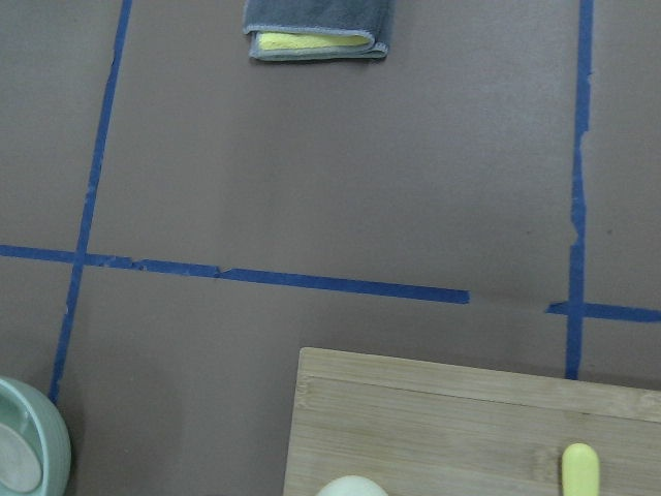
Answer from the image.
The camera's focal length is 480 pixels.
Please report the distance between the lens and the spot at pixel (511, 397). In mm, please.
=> 320 millimetres
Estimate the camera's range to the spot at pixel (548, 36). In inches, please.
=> 14.7 inches
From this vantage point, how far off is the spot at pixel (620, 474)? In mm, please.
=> 300 millimetres
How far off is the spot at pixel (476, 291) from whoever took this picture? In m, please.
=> 0.351 metres
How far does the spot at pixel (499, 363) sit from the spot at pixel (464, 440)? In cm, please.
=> 6.0 centimetres
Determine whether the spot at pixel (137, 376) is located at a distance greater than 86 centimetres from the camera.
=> Nope
